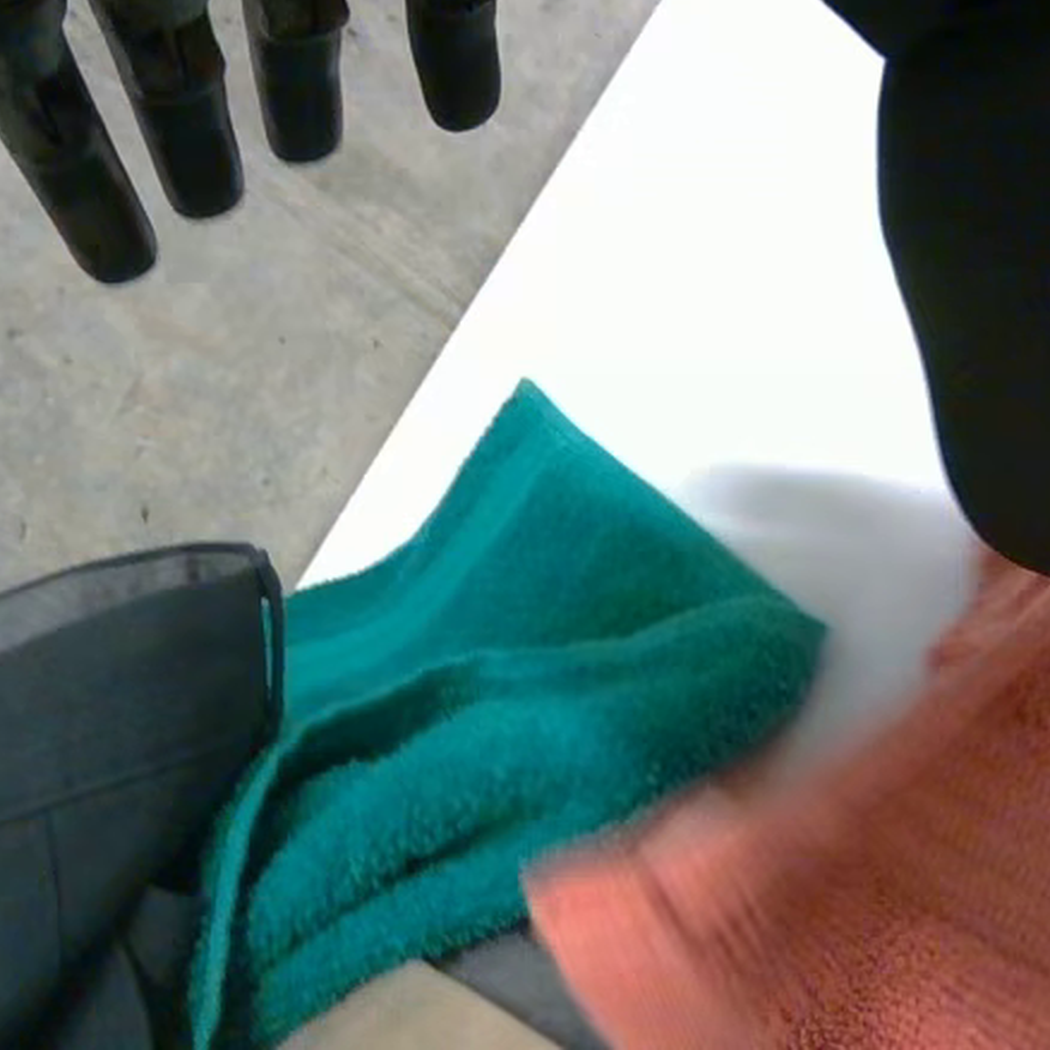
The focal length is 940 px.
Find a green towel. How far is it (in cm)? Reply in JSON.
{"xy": [504, 717], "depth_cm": 19.8}
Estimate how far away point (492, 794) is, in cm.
18.8
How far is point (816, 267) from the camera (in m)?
0.293
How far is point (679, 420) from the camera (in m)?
0.311
